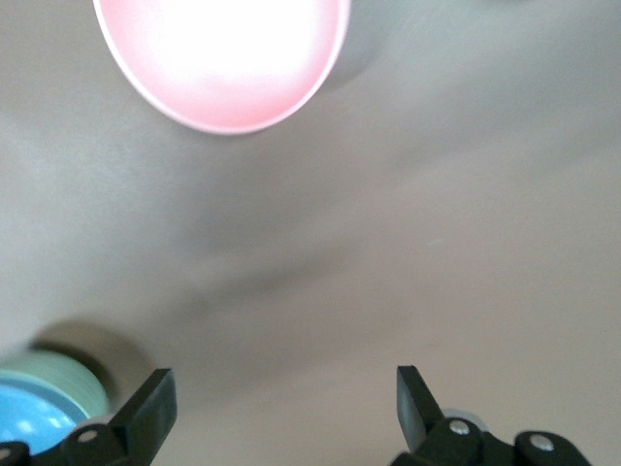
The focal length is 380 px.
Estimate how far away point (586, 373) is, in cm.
36.6
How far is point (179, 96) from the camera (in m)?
0.251
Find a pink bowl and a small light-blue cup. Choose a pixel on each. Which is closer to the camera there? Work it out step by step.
Pink bowl: pixel (223, 58), depth: about 25.7 cm
Small light-blue cup: pixel (34, 417), depth: about 31.4 cm
Depths: 25.7 < 31.4
Answer: pink bowl
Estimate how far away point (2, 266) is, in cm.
35.1
